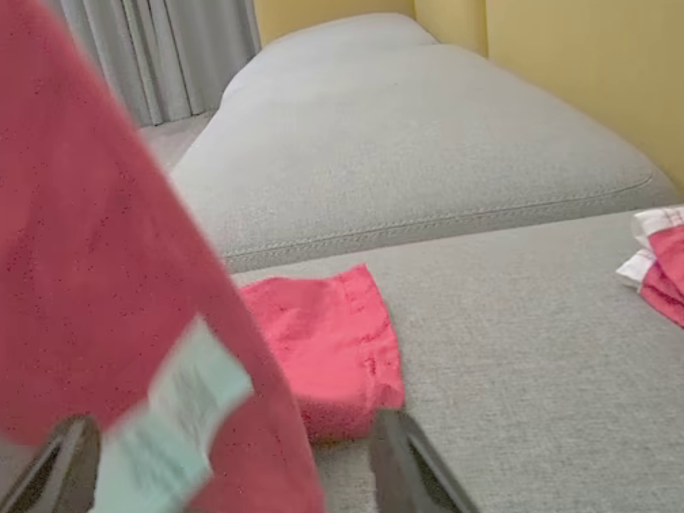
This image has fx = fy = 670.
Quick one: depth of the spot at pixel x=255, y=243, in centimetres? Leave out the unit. 64
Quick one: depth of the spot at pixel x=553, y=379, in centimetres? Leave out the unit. 28
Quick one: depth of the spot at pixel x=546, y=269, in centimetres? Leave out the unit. 39
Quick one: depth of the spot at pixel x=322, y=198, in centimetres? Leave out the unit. 67
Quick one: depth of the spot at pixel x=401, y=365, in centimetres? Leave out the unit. 30
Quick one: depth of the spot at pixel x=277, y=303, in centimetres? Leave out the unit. 34
